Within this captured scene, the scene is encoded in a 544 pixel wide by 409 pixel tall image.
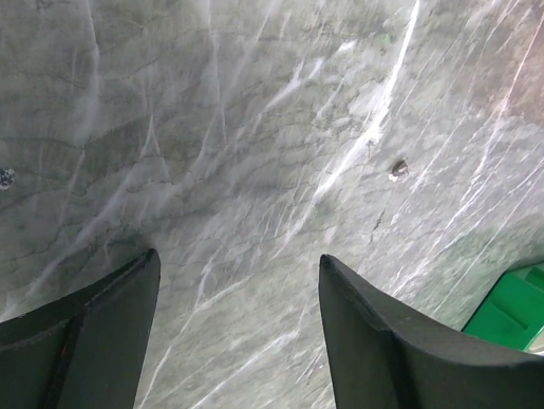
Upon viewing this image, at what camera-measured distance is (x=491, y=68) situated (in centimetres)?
21.9

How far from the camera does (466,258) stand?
363 millimetres

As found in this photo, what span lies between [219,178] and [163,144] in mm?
27

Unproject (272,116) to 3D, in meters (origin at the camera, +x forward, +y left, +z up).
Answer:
(0.148, 0.000, 0.031)

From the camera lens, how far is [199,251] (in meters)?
0.161

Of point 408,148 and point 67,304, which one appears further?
point 408,148

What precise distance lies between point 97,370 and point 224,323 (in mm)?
109

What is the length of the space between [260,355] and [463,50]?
7.48 inches

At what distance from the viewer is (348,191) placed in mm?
201

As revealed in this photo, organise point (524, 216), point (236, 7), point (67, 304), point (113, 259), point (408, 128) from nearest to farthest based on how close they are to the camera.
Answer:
point (67, 304)
point (236, 7)
point (113, 259)
point (408, 128)
point (524, 216)

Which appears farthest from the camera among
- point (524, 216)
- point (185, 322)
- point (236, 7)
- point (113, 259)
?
point (524, 216)

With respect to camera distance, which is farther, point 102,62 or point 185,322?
point 185,322

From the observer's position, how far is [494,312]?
464mm

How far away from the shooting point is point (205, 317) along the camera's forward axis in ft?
0.614

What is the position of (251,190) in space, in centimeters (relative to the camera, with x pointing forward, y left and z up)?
(16.1, 0.8, 0.5)

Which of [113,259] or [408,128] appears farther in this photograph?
[408,128]

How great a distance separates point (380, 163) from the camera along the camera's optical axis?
0.205 meters

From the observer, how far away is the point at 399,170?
0.711 ft

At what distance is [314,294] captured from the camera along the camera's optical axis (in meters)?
0.236

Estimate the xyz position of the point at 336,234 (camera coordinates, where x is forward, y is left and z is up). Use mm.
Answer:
(215, -33, -15)

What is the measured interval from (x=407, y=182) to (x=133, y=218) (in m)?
0.154

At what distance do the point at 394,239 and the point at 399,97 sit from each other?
0.334ft

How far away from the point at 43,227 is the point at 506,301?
1.570 ft
